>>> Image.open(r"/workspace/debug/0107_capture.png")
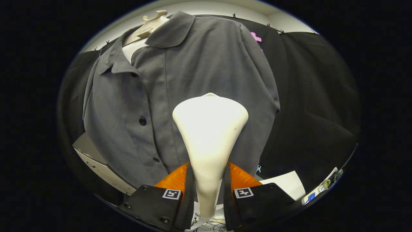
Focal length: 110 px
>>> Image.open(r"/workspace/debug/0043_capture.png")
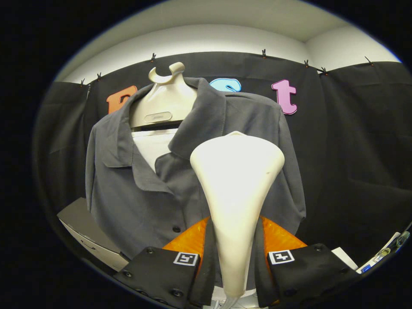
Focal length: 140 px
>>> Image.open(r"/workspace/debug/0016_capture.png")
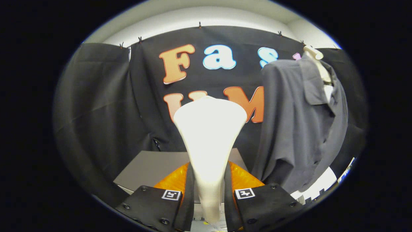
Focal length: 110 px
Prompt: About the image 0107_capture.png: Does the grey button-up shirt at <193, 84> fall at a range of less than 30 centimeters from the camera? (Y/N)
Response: Y.

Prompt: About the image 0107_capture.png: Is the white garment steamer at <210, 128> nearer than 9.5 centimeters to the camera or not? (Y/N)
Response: N.

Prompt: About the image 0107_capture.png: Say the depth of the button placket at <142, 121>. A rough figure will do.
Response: The button placket at <142, 121> sits about 17 centimeters away.

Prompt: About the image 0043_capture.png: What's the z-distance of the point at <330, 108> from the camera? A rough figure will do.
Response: Roughly 74 centimeters.

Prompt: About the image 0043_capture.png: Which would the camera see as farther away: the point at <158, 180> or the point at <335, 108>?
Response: Farther: the point at <335, 108>

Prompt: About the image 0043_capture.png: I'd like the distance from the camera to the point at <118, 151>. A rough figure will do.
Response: It's roughly 22 centimeters from the lens.

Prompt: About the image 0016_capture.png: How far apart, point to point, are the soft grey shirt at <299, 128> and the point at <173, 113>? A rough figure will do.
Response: ~86 centimeters

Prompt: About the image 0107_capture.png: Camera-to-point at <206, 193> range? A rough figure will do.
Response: Close to 11 centimeters.

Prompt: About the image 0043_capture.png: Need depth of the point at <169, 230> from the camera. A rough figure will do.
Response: Looks like 23 centimeters.

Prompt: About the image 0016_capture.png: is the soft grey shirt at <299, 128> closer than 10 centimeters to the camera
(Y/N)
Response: N.

